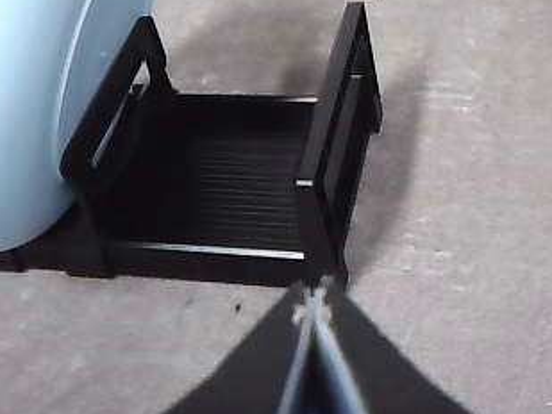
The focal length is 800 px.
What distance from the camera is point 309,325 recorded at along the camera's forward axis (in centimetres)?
11.3

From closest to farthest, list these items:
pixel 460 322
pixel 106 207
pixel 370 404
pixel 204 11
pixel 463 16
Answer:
pixel 370 404, pixel 460 322, pixel 106 207, pixel 463 16, pixel 204 11

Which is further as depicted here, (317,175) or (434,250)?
(434,250)

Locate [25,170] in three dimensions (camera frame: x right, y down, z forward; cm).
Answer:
(-9.8, -1.5, 32.0)

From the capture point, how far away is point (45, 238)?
39.8 centimetres

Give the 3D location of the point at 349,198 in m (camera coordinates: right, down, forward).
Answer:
(0.035, -0.004, 0.385)

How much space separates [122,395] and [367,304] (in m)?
0.113

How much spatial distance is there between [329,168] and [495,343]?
3.98 inches

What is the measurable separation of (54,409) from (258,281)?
0.338 feet

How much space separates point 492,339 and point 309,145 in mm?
112

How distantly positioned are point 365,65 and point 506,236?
4.28 inches

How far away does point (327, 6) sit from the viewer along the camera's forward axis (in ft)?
1.673

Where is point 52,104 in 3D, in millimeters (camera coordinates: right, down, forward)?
(-85, -39, 308)

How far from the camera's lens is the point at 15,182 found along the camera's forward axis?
12.62 inches

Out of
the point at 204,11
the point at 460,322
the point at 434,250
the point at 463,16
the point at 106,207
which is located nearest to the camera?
the point at 460,322

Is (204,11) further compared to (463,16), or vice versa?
(204,11)

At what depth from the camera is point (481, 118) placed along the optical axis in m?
0.417

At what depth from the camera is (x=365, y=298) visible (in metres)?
0.363

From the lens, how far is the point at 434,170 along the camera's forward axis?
40.1 cm

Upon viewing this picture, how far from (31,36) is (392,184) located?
0.193m

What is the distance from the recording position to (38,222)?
0.362 m

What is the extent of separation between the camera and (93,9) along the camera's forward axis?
0.320 meters

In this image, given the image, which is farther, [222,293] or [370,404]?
[222,293]
